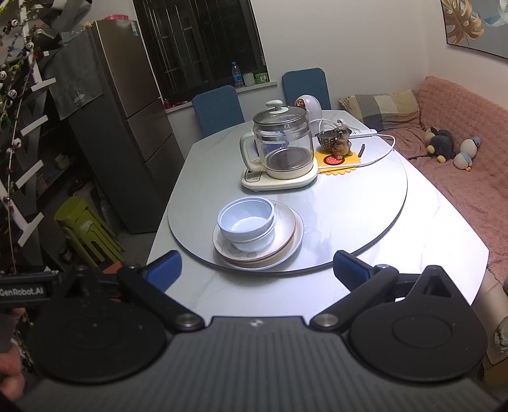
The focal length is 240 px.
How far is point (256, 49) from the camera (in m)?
1.637
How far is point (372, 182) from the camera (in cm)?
62.4
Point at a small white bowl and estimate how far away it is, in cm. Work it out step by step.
Pixel: (247, 218)
Edges: (220, 230), (274, 207)
Span in the image = √((274 - 220)² + (230 - 207)²) = 59 px
Real span ≈ 12.3 cm
Depth = focal length · real span / span in the image = 240 · 12.3 / 59 = 50.0 cm
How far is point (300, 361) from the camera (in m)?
0.042
